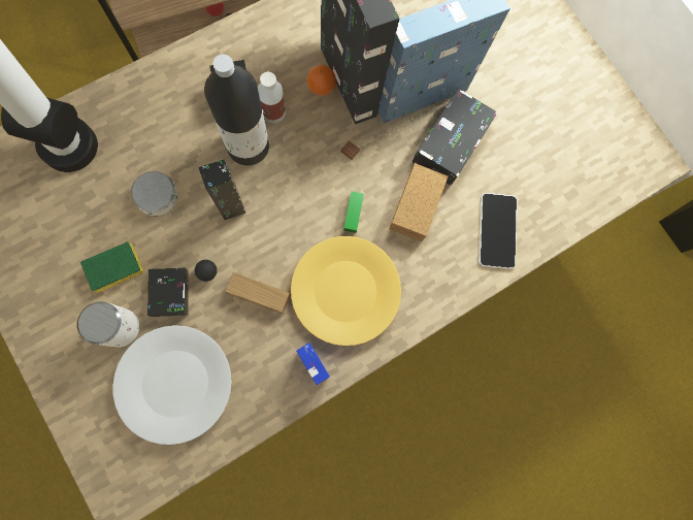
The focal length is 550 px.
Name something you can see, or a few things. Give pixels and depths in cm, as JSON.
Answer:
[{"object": "ball", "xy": [205, 270], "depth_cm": 104.7}, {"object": "box", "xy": [167, 292], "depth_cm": 104.9}, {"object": "can", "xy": [154, 193], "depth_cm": 108.0}, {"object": "plate", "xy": [345, 290], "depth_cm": 109.2}]

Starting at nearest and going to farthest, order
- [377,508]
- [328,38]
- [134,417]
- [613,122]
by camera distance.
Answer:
[134,417] < [328,38] < [613,122] < [377,508]

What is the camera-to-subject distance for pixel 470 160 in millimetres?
1167

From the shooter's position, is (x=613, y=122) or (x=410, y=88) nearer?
(x=410, y=88)

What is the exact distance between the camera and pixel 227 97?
88.7 cm

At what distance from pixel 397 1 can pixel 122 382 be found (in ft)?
3.252

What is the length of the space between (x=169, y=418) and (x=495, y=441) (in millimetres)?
1175

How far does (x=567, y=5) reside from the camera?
1.257 metres

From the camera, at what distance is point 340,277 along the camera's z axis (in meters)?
1.097

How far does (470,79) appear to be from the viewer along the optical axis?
1.150 meters

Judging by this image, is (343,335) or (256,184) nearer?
(343,335)

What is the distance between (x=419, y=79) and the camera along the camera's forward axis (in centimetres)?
104.2

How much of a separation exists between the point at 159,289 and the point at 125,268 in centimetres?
7.7

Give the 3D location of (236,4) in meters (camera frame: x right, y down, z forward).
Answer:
(-0.415, -0.964, 2.077)

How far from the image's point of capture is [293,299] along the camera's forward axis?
1.063 metres

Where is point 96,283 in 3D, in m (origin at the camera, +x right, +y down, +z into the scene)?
(-0.473, 0.044, 1.044)

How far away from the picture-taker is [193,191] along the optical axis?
44.13 inches

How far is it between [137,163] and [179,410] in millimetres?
501
